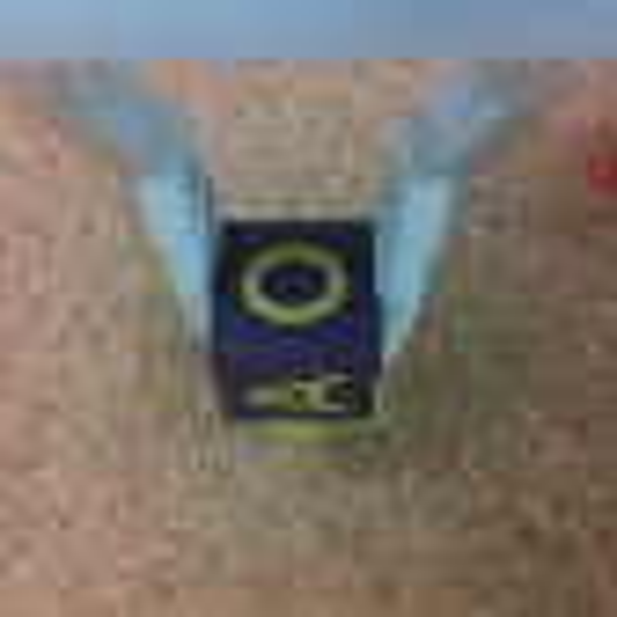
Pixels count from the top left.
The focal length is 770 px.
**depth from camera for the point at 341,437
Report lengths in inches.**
roughly 9.3 inches

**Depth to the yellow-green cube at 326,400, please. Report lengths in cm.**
roughly 20.1 centimetres

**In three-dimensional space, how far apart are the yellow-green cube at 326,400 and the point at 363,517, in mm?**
roughly 45 millimetres

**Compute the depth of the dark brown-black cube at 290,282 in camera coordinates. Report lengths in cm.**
roughly 18.6 centimetres

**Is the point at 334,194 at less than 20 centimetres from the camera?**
no

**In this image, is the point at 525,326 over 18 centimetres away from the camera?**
yes

